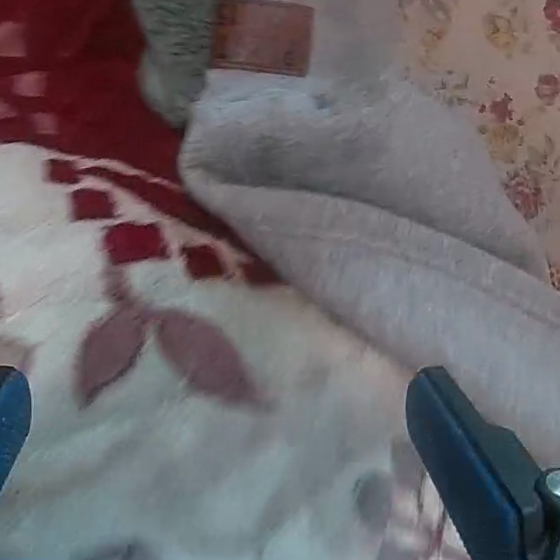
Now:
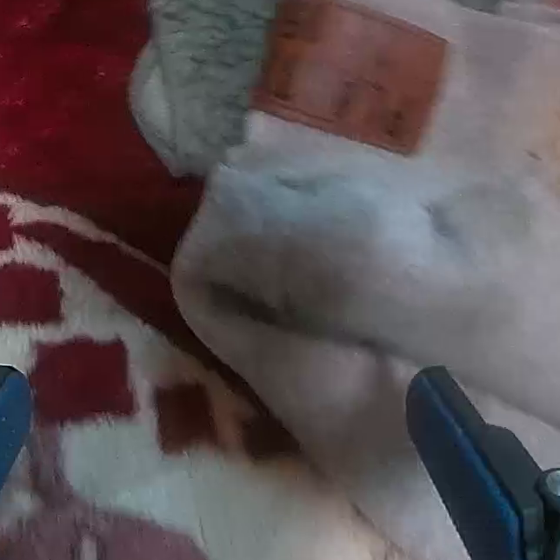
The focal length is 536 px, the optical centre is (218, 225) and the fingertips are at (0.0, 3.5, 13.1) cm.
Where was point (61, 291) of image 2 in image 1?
[114, 201]
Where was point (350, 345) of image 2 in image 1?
[291, 187]
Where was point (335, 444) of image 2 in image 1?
[300, 260]
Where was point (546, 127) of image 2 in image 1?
[414, 51]
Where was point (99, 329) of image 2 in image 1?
[141, 218]
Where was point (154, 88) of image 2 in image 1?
[152, 76]
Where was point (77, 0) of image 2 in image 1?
[95, 33]
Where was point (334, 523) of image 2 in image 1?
[318, 327]
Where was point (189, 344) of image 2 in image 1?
[199, 222]
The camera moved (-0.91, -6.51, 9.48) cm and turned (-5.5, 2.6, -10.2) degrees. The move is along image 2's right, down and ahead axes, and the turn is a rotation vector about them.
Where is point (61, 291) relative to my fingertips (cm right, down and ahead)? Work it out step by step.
In image 1: (114, 201)
Lens distortion: small
Without the rotation = (114, 201) rotated by (5.5, -2.6, 10.2) degrees = (98, 128)
Disparity in y = 128 - 291 = -163 px
Pixels from centre = 128 - 225 = -97 px
Depth = (focal length * move down - pixels from centre * move ahead) / disparity = (536 * (-6.51) - (-97) * 9.48) / (-163) = (-3489.36 - (-919.56)) / (-163) = -2569.8 / (-163) = 15.8 cm
Right of the camera: about -4.8 cm
Down from the camera: about 2.0 cm
Offset = (right, down, depth) - fingertips = (-4.8, 2.0, 15.8) - (0.0, 3.5, 13.1) = (-4.8, -1.5, 2.7) cm
Between the fingers? no
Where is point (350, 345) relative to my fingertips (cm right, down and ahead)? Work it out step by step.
In image 1: (291, 187)
Lens distortion: small
Without the rotation = (291, 187) rotated by (5.5, -2.6, 10.2) degrees = (277, 147)
Disparity in y = 147 - 345 = -198 px
Pixels from centre = 147 - 225 = -78 px
Depth = (focal length * move down - pixels from centre * move ahead) / disparity = (536 * (-6.51) - (-78) * 9.48) / (-198) = (-3489.36 - (-739.44)) / (-198) = -2749.92 / (-198) = 13.9 cm
Right of the camera: about 3.6 cm
Down from the camera: about 3.2 cm
Offset = (right, down, depth) - fingertips = (3.6, 3.2, 13.9) - (0.0, 3.5, 13.1) = (3.6, -0.3, 0.8) cm
Between the fingers? maybe
